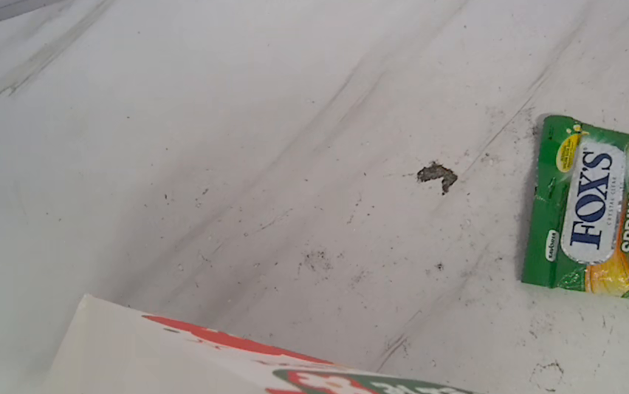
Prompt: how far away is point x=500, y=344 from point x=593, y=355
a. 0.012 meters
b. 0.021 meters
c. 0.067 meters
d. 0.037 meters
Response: c.

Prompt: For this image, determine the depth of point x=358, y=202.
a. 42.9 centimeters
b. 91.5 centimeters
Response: a.

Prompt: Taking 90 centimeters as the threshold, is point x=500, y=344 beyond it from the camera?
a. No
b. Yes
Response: a.

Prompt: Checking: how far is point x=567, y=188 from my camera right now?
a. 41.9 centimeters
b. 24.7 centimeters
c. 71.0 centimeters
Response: a.

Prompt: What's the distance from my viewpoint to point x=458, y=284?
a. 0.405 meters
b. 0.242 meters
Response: a.

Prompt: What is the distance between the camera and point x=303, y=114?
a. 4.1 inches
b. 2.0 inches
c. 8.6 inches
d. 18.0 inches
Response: d.

